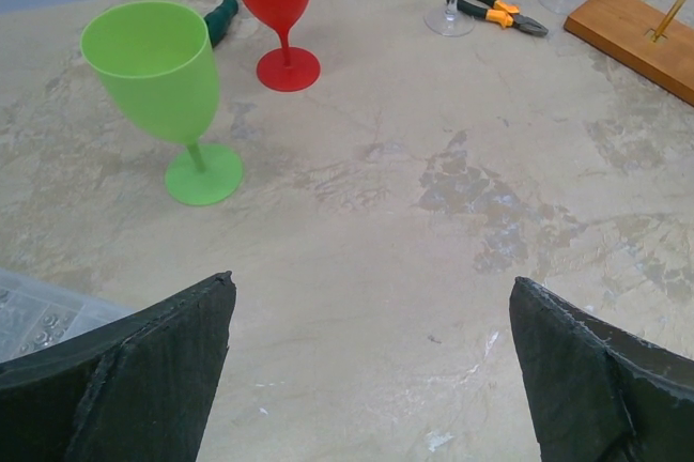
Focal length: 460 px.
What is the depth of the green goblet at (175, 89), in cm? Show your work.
Physical size ≈ 18.1 cm
Endpoints: (123, 5), (237, 187)
Size in pixels = √((237 - 123)² + (187 - 5)²) = 215 px
Distance from the camera = focal length · physical size / size in pixels = 460 · 18.1 / 215 = 38.7 cm
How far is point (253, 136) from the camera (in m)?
0.490
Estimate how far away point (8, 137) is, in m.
0.460
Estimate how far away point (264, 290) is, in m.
0.403
